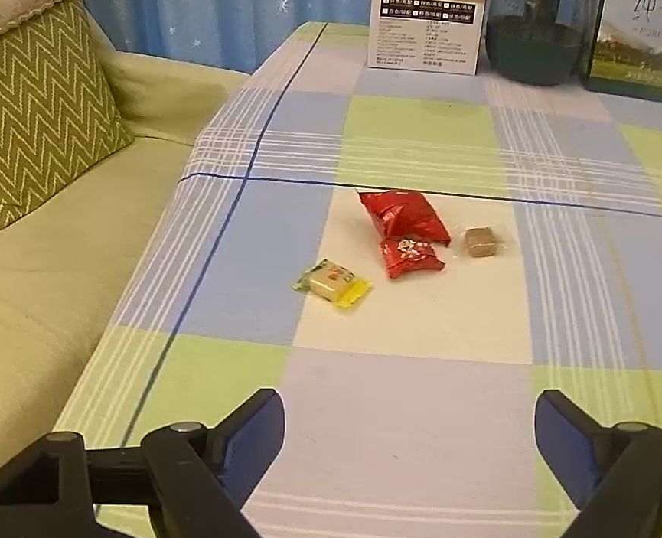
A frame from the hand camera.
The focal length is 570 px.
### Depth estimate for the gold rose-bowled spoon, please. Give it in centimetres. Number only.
Gold rose-bowled spoon not found

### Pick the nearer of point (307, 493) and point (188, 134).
point (307, 493)

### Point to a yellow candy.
(333, 282)

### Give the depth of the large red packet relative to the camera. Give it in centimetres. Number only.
39.6

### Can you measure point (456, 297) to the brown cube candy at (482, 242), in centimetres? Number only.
5.2

